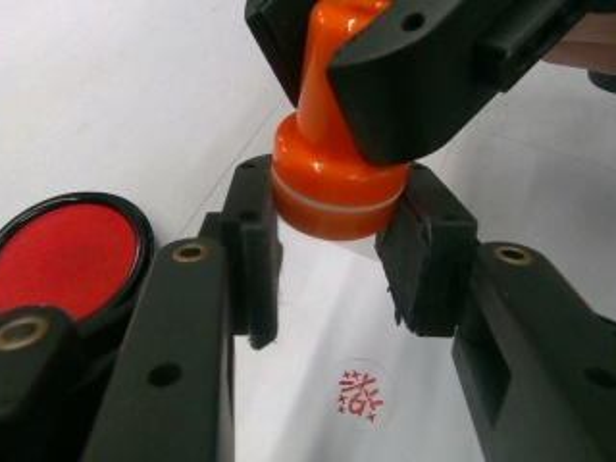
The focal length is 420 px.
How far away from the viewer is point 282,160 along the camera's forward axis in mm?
85

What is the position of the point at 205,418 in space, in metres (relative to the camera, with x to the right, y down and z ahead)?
(-0.011, 0.020, 0.044)

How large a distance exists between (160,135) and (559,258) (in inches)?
7.55

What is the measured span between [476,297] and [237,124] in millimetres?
170

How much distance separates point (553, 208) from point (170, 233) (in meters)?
0.167

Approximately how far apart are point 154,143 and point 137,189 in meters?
0.030

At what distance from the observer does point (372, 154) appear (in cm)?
7.8

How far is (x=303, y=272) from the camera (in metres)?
0.167

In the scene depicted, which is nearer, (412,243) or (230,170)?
(412,243)

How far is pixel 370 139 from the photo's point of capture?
80mm

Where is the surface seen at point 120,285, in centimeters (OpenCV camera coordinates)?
(-6.9, 2.0, 15.0)

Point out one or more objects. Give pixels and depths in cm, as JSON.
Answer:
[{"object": "orange stamp", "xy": [335, 181], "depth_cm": 8.1}]

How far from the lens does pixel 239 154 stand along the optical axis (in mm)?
204

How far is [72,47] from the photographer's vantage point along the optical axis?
0.258 meters

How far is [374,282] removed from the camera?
16.4cm

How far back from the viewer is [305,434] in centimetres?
13.4

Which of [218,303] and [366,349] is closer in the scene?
[218,303]

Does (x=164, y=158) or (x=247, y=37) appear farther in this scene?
(x=247, y=37)
